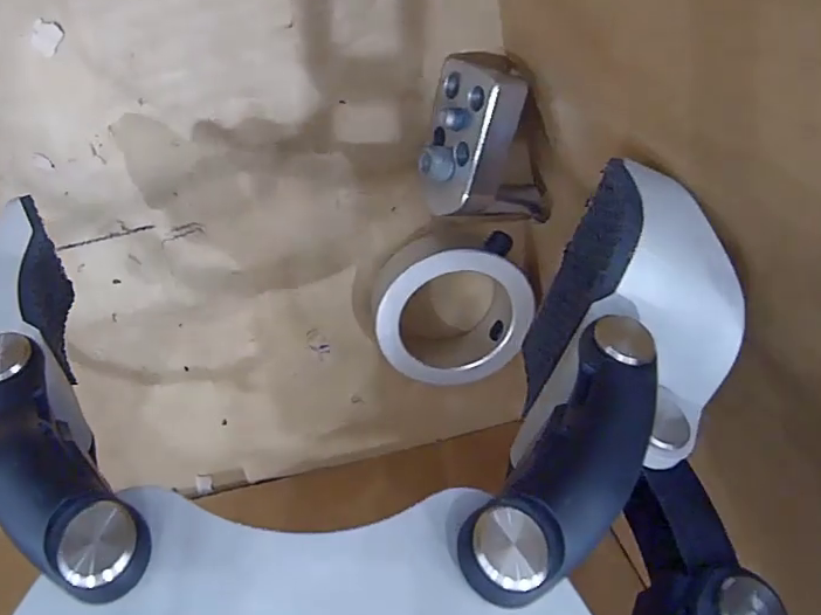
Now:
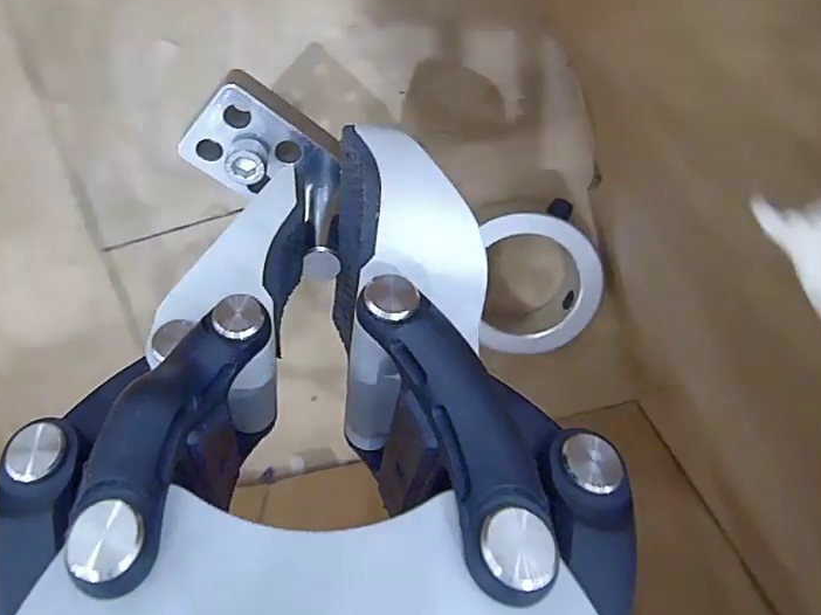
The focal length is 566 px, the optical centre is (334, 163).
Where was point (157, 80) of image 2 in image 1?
[35, 71]
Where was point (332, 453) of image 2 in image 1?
[243, 472]
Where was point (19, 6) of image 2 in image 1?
out of view
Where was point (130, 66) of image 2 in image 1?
out of view
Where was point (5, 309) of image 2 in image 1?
out of view
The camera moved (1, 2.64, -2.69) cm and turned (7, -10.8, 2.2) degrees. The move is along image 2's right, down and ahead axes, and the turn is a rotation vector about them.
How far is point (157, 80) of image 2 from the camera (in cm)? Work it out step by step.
Match in image 1: (35, 71)
Lens distortion: small
Without the rotation = (35, 71) rotated by (-7, 10.8, -2.2) degrees = (161, 154)
Parallax in y = 154 - 80 = 74 px
Pixels from centre = 154 - 163 = -9 px
Depth = (focal length · move down - pixels from centre · move ahead) / parallax = (566 · 2.64 - (-9) · (-2.69)) / 74 = (1494.24 - 24.21) / 74 = 1470.03 / 74 = 19.9 cm
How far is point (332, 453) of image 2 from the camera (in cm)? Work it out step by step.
Match in image 1: (243, 472)
Lens distortion: small
Without the rotation = (243, 472) rotated by (-7, 10.8, -2.2) degrees = (362, 566)
Parallax in y = 566 - 453 = 113 px
Pixels from centre = 566 - 163 = 403 px
Depth = (focal length · move down - pixels from centre · move ahead) / parallax = (566 · 2.64 - 403 · (-2.69)) / 113 = (1494.24 - (-1084.07)) / 113 = 2578.31 / 113 = 22.8 cm
